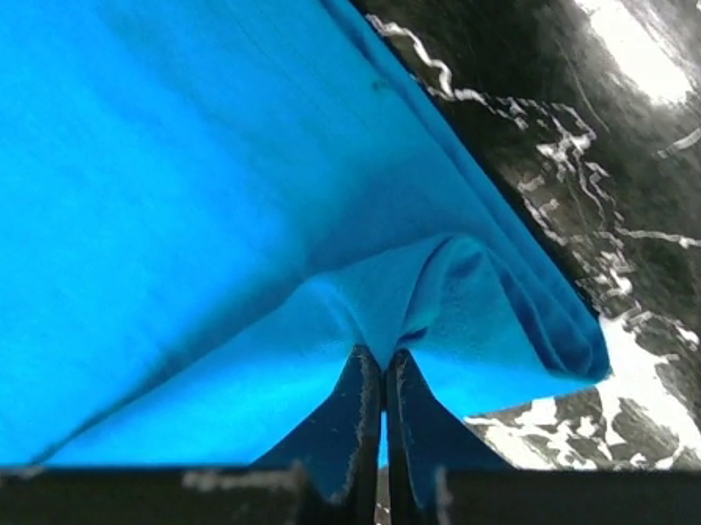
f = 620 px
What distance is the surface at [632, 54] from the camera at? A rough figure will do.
around 0.14 m
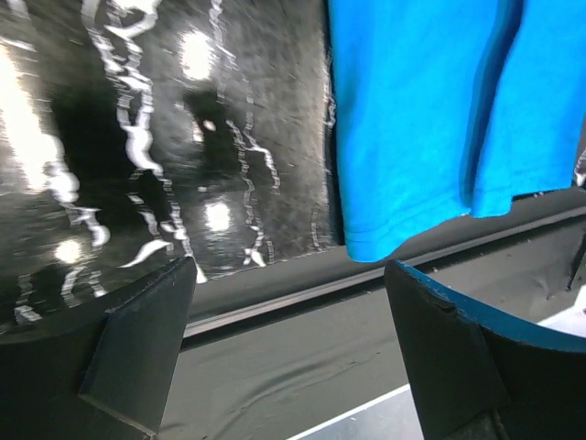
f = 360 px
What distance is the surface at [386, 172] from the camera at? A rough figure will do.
around 0.20 m
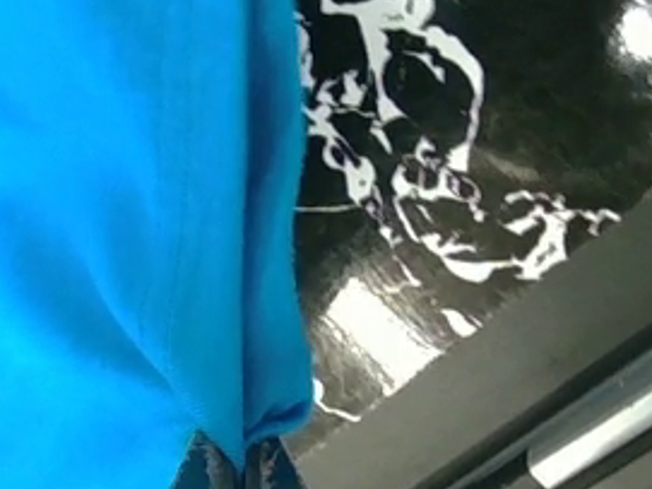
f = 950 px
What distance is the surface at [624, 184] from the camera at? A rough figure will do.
around 0.25 m
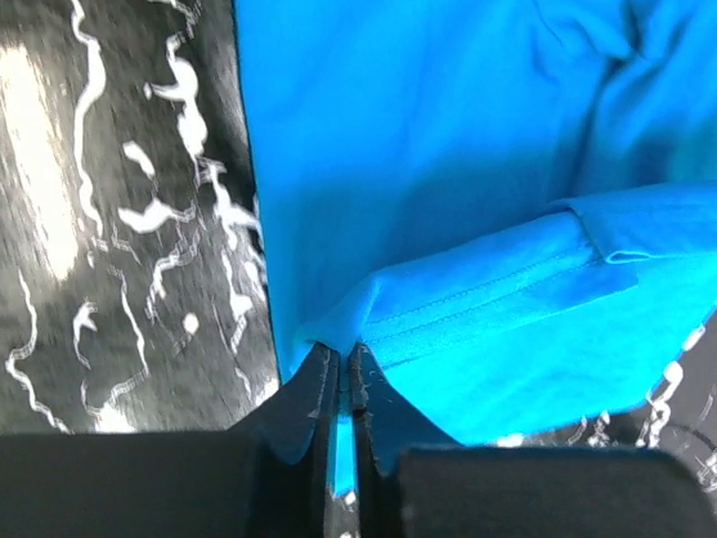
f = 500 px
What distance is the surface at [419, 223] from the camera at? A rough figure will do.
around 0.20 m
